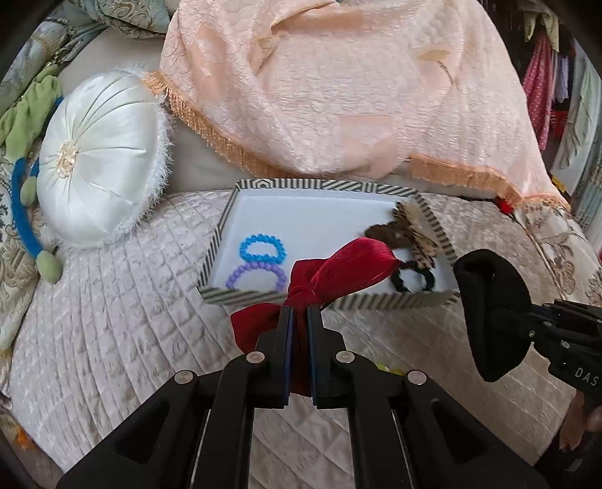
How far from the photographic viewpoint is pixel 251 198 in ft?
1.312

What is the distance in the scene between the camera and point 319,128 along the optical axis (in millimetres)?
367

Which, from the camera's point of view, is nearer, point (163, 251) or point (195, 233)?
point (163, 251)

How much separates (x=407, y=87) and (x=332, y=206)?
0.914ft

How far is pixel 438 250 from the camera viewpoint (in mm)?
309

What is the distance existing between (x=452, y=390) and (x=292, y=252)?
0.271 metres

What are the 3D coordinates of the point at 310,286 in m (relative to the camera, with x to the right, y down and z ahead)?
(0.006, 0.021, 0.139)

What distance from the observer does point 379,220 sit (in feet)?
1.212

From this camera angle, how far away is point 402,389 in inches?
2.50

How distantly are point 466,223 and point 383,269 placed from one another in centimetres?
38.0

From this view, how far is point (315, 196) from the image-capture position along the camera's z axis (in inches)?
15.92

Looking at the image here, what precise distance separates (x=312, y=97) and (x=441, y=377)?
461 mm

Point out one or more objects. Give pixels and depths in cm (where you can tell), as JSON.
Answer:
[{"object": "blue bead bracelet", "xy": [262, 249]}, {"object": "striped-rim white tray", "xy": [323, 184], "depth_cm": 39.0}, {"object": "peach fringed cloth", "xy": [338, 82], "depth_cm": 33.1}, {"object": "leopard bow", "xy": [412, 234], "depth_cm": 31.4}, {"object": "red bow", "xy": [338, 274], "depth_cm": 13.7}, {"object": "black bow", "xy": [489, 312], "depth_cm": 12.0}]

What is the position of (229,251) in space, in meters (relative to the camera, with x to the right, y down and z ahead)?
(-0.101, -0.002, 0.315)

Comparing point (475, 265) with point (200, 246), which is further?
point (200, 246)

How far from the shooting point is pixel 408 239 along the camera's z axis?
0.315 metres

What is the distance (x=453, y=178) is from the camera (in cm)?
40.2

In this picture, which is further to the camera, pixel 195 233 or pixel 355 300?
pixel 195 233
